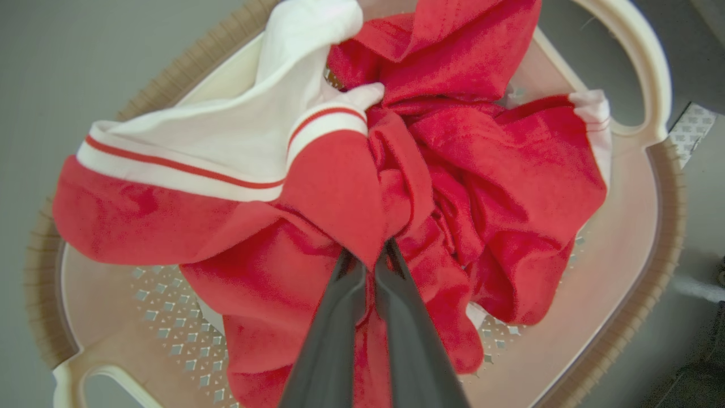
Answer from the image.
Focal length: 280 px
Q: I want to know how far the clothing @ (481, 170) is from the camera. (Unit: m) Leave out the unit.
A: 0.135
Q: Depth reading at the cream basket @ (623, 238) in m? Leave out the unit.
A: 0.154
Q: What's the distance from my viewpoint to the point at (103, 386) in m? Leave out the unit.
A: 0.122
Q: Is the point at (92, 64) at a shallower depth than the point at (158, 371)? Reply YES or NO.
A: NO
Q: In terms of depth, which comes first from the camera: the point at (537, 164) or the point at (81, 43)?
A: point at (537, 164)
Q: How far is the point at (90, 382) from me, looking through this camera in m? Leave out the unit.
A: 0.118
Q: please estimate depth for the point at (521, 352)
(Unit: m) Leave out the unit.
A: 0.160
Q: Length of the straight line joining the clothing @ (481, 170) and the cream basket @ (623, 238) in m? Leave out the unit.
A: 0.101
